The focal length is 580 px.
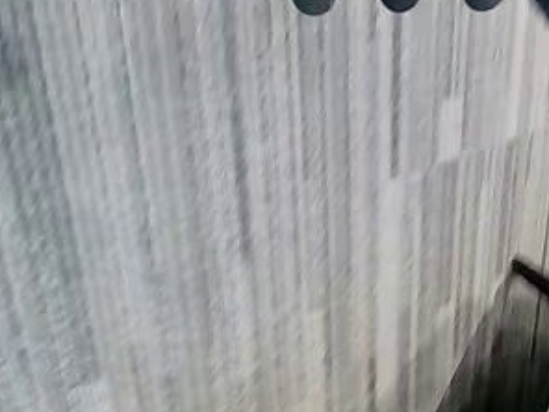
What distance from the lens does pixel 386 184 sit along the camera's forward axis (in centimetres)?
58.7

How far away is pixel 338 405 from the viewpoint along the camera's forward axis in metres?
0.65

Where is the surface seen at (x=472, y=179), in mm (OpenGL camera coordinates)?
(241, 32, -678)

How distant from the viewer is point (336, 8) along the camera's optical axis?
1.595 feet

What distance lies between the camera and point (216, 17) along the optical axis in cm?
42.7

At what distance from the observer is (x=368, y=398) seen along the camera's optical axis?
0.68 metres

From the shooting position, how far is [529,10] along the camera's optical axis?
0.65 metres

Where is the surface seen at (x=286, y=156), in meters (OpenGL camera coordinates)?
(0.011, 0.042, -0.499)

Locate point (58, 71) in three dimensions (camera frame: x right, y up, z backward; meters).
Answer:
(-0.130, 0.083, -0.380)

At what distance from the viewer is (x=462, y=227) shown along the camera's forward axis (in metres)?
0.69

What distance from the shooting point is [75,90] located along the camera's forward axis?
389 millimetres

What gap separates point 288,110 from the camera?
19.14 inches
